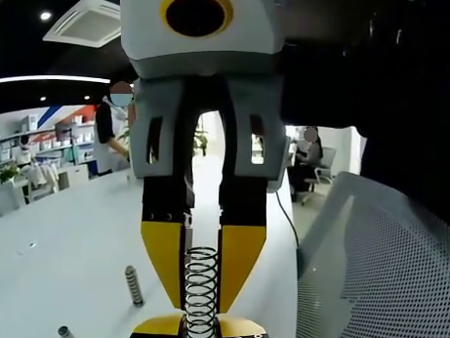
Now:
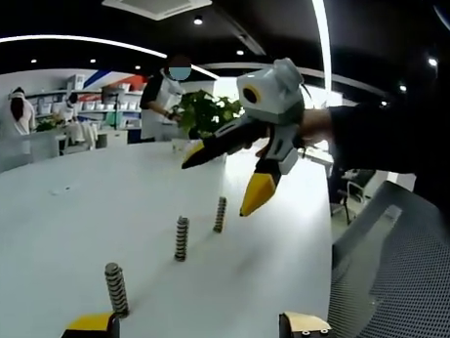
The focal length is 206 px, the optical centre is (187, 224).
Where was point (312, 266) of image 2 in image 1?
[275, 280]
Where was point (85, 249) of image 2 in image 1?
[53, 309]
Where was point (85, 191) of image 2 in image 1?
[48, 245]
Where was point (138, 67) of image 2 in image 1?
[87, 97]
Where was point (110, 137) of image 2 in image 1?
[71, 174]
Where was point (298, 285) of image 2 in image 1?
[260, 306]
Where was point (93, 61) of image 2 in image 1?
[43, 98]
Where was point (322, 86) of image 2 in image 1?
hidden
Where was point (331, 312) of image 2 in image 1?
[300, 324]
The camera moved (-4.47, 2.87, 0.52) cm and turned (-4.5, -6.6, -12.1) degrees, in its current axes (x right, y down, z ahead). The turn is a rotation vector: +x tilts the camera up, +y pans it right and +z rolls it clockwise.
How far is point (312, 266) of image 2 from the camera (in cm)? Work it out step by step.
Match in image 1: (275, 280)
Lens distortion: too large to triangulate
Estimated depth ≈ 27.2 cm
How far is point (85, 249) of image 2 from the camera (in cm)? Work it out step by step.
Match in image 1: (53, 309)
Lens distortion: too large to triangulate
Estimated depth ≈ 26.2 cm
